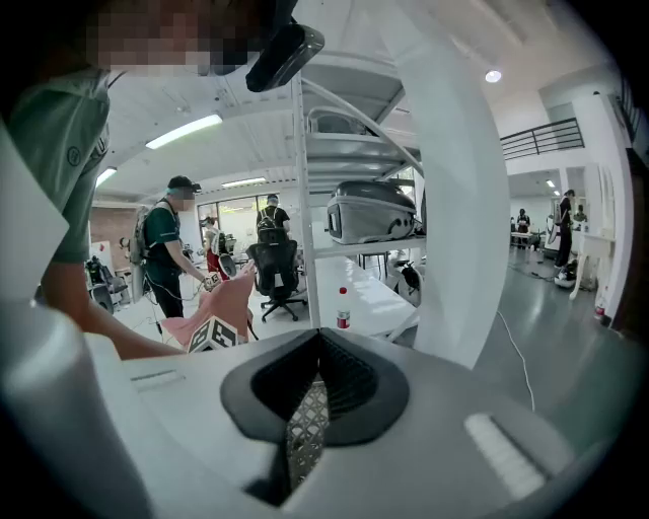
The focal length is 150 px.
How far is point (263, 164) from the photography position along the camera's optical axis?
3521mm

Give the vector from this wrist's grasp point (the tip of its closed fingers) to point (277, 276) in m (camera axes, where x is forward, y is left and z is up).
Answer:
(1.793, 0.517, -0.164)

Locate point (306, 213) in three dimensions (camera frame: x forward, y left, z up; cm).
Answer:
(49.5, 3.9, 15.3)

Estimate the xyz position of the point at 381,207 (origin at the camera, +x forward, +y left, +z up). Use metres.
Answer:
(0.586, -0.260, 0.214)

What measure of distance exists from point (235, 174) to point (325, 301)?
4.469m

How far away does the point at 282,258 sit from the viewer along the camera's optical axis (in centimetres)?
182.7

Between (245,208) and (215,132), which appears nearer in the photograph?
(215,132)

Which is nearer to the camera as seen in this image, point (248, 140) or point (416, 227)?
point (416, 227)

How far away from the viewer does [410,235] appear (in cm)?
70.1

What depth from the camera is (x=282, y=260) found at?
1.834 metres

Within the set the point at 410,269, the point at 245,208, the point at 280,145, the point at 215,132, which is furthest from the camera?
the point at 245,208

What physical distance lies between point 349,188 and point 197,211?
20.114 feet

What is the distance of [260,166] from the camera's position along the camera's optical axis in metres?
3.518

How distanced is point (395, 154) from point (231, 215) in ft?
18.196

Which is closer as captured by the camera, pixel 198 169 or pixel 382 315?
pixel 382 315

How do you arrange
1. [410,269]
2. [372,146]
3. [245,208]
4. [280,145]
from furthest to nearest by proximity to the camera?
1. [245,208]
2. [280,145]
3. [410,269]
4. [372,146]

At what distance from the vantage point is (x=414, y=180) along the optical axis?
5.451m

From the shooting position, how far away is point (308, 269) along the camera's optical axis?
0.533 meters

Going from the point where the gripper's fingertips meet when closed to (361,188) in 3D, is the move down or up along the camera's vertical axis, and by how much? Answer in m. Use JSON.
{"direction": "up", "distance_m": 0.350}

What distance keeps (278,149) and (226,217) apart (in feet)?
10.297

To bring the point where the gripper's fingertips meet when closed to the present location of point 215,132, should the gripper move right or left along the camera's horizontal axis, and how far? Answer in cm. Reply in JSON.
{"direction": "left", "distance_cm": 181.9}

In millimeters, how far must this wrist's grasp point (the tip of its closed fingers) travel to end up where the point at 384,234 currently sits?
605

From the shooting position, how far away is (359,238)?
0.614 meters

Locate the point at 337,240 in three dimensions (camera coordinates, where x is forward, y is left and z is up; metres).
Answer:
(0.730, -0.089, 0.089)

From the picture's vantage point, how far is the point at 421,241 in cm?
62.6

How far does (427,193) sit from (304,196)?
17.88 inches

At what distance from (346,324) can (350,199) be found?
543 millimetres
